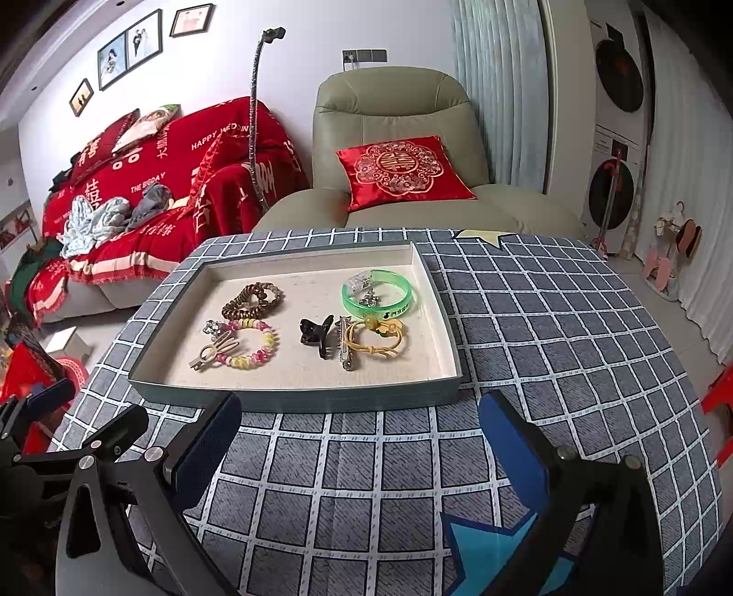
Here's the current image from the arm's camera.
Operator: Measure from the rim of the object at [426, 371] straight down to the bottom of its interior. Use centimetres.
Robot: 3.0cm
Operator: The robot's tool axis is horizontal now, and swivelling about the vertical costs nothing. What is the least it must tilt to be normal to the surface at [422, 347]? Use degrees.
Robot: 88 degrees
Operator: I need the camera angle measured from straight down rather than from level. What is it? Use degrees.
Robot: 53 degrees
